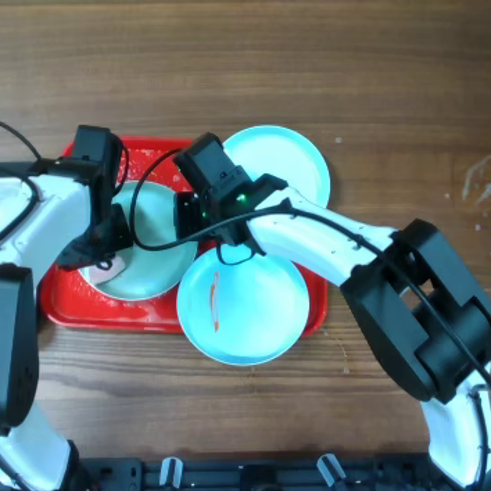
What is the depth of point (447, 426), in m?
0.595
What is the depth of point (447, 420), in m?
0.582
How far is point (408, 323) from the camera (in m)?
0.501
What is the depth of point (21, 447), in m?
0.570
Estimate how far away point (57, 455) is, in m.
0.662
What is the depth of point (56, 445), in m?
0.660
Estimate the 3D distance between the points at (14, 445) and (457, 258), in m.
0.412
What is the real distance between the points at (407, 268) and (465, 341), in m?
0.076
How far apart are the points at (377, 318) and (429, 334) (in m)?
0.051
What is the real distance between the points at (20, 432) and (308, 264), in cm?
30.4
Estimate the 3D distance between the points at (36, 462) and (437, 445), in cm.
40.7
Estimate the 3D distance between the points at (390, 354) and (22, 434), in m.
0.329
